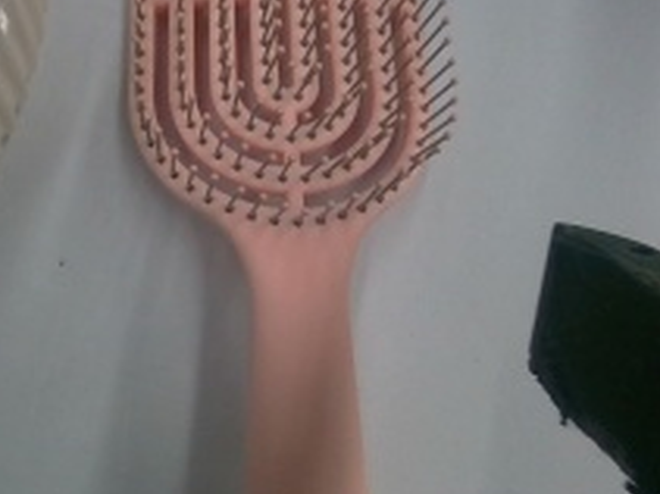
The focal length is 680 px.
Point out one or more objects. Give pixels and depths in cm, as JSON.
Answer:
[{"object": "handle", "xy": [298, 414], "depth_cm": 13.7}]

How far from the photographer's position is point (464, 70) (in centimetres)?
18.2

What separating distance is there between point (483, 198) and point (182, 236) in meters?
0.075

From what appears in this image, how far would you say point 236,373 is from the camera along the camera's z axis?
159 millimetres

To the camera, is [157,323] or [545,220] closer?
[157,323]

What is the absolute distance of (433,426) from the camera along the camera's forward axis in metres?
0.167

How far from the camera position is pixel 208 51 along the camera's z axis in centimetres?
15.8

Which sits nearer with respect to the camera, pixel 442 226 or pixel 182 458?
pixel 182 458

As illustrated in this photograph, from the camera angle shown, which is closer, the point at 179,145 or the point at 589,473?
the point at 179,145

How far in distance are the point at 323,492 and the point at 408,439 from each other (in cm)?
3.5

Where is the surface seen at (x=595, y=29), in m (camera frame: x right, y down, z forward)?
(0.068, -0.057, 0.191)

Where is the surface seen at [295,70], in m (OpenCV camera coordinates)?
(-0.008, -0.041, 0.157)

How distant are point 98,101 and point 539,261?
0.115m

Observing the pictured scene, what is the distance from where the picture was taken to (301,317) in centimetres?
14.0

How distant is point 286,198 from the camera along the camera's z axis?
146mm

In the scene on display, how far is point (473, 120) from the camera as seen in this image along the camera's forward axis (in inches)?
7.11

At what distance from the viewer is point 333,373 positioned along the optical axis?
141mm

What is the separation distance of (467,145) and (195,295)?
7.8 centimetres
